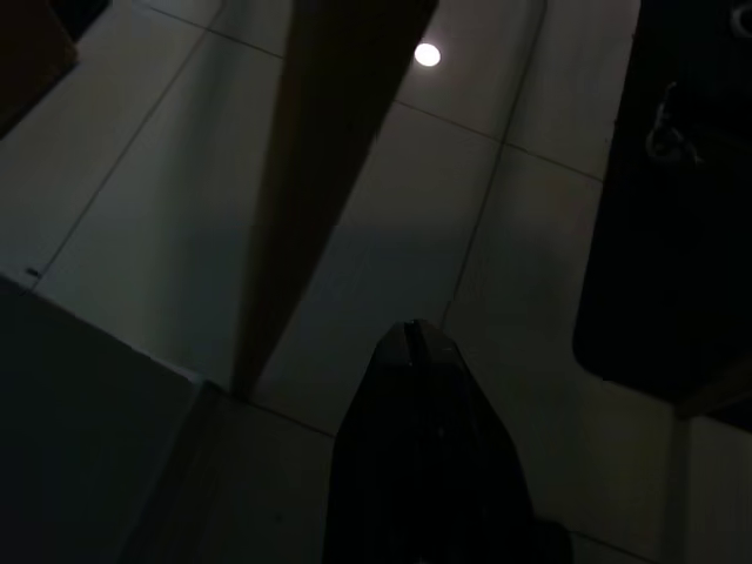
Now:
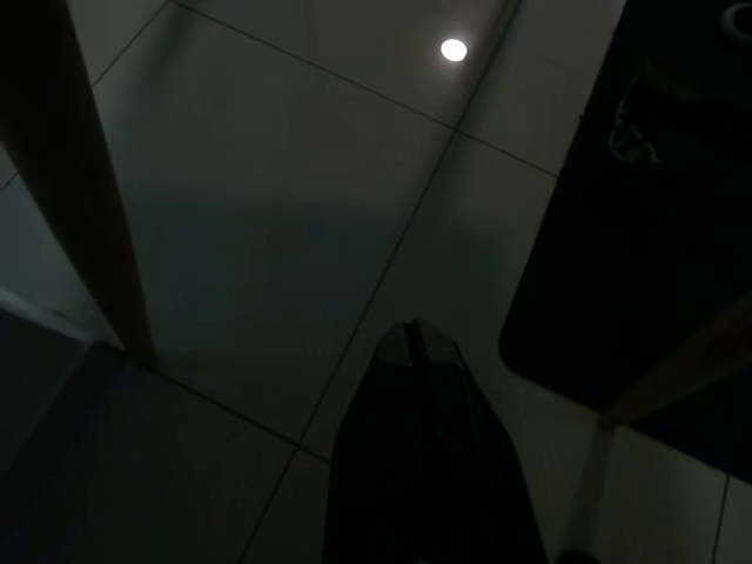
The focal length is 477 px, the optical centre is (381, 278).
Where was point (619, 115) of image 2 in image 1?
[661, 120]
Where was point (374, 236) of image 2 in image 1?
[440, 252]
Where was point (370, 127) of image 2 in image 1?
[422, 145]
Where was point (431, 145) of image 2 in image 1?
[482, 159]
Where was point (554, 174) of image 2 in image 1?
[599, 179]
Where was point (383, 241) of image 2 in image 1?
[450, 256]
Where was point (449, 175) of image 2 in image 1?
[502, 187]
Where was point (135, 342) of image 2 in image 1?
[247, 378]
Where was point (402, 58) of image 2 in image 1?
[442, 76]
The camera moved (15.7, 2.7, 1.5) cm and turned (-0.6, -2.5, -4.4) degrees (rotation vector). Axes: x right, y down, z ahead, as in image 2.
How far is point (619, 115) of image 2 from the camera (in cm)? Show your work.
In image 1: (661, 120)
Lens distortion: small
Corrected for the turn = (661, 120) rotated by (0.6, 2.5, 4.4) degrees = (703, 133)
Shift in x = 703 - 619 = 84 px
Pixels from centre = 703 - 381 = 322 px
Depth = (focal length * move right - pixels from centre * move ahead) / shift = (477 * 15.7 - 322 * 1.5) / 84 = (7488.9 - 483) / 84 = 7005.9 / 84 = 83.4 cm
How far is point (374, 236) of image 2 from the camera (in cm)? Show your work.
In image 1: (440, 252)
Lens distortion: small
Corrected for the turn = (440, 252) rotated by (0.6, 2.5, 4.4) degrees = (463, 252)
Shift in x = 463 - 374 = 89 px
Pixels from centre = 463 - 381 = 82 px
Depth = (focal length * move right - pixels from centre * move ahead) / shift = (477 * 15.7 - 82 * 1.5) / 89 = (7488.9 - 123) / 89 = 7365.9 / 89 = 82.8 cm
